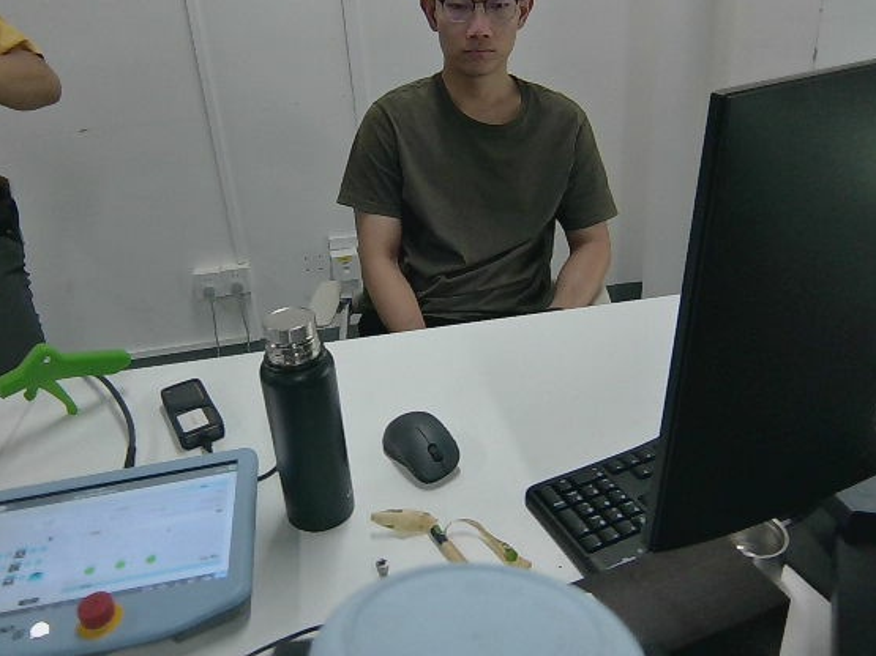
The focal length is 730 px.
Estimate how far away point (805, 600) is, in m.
0.611
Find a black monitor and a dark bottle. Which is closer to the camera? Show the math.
Black monitor: pixel (786, 395), depth ~ 46.3 cm
Dark bottle: pixel (299, 371), depth ~ 66.3 cm
Compare the depths: 46.3 < 66.3
Closer: black monitor
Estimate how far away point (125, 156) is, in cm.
212.2
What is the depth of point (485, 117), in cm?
137.7
